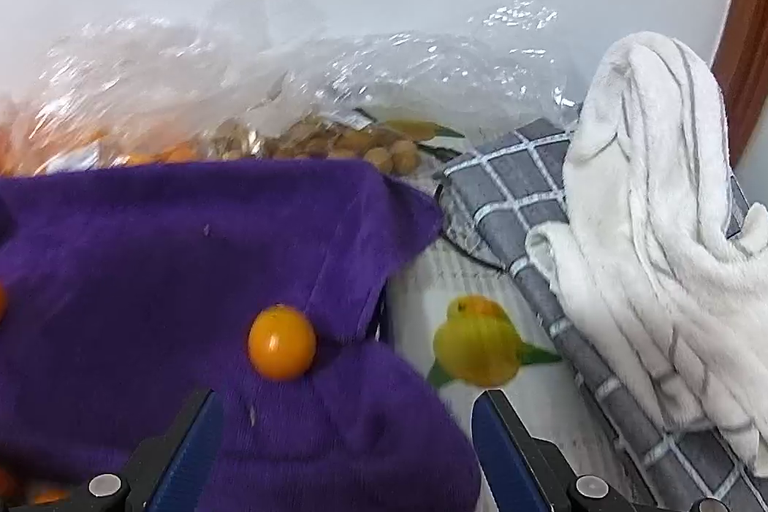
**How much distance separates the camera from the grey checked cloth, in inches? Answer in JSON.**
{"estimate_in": 10.8}

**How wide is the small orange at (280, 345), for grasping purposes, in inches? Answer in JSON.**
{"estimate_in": 1.3}

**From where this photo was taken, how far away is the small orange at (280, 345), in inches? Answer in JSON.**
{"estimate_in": 8.0}

